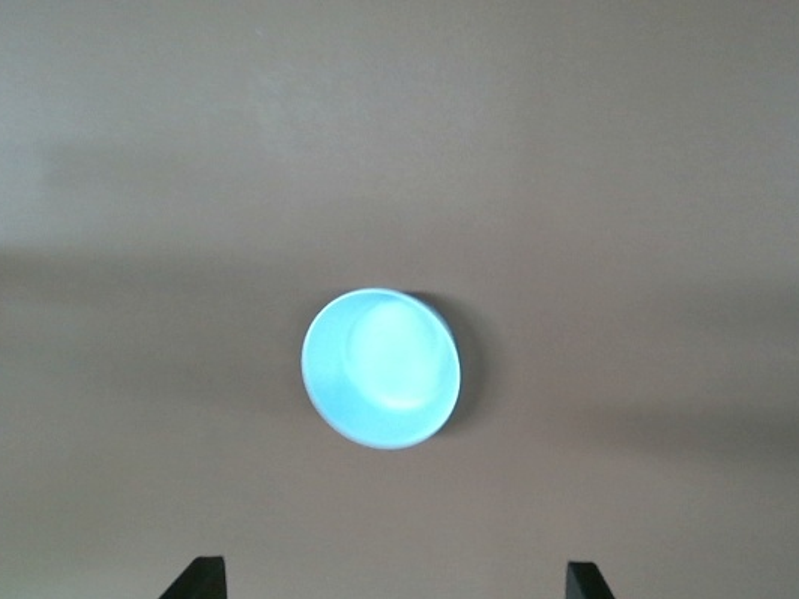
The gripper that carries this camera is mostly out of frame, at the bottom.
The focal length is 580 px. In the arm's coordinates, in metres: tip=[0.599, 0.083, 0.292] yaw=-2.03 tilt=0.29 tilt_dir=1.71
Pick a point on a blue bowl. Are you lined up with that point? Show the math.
Blue bowl: pixel (380, 356)
Spot straight below the gripper: (513, 338)
Error right in the picture ~ -0.103 m
Error up in the picture ~ -0.017 m
Picture right, in the arm's axes = (cos(yaw), sin(yaw)) = (cos(-2.03), sin(-2.03)) = (-0.443, -0.896)
Picture up, in the arm's axes = (-sin(yaw), cos(yaw)) = (0.896, -0.443)
Move = error right * picture right + error up * picture up = -0.103 * (-0.443, -0.896) + (-0.017) * (0.896, -0.443) = (0.030, 0.100) m
Target = tip + move = (0.599, 0.083) + (0.030, 0.100) = (0.629, 0.183) m
Distance to move = sqrt(0.030**2 + 0.100**2) = 0.104 m
Lined up (within 0.02 m)? 0.104 >= 0.02, so no
